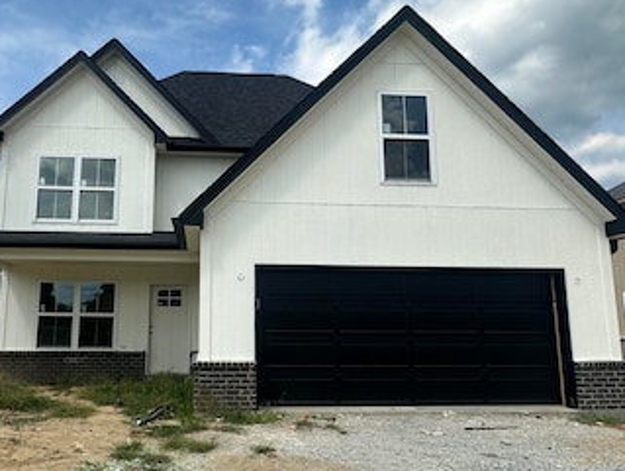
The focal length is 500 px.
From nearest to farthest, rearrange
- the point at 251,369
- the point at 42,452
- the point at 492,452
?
the point at 42,452, the point at 492,452, the point at 251,369

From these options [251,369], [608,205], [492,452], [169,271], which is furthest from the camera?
[169,271]

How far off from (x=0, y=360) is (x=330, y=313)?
769 centimetres

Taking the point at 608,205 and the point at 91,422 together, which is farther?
the point at 608,205

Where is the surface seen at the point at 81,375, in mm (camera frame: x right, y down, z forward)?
(-5408, 3259, 10826)

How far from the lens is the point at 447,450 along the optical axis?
6.38 m

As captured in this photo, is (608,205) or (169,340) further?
(169,340)

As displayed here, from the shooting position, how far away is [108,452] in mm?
5324

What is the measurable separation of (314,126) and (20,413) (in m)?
6.86

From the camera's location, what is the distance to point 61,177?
11.4 m

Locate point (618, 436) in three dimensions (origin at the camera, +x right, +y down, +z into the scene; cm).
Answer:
(407, 279, 761)

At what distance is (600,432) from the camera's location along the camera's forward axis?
7.82 metres

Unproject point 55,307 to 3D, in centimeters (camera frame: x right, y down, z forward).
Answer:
(-616, 171, 1109)

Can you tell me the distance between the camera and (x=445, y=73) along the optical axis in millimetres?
9902

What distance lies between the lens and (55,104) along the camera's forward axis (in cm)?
1156

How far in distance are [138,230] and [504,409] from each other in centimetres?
831

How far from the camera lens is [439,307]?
30.2 ft

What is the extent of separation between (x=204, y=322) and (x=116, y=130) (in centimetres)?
625

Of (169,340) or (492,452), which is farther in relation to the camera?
(169,340)

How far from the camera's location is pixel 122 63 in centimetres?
1291

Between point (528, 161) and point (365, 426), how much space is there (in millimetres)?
5665

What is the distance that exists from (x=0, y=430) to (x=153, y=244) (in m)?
4.71

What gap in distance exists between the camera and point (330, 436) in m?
6.83
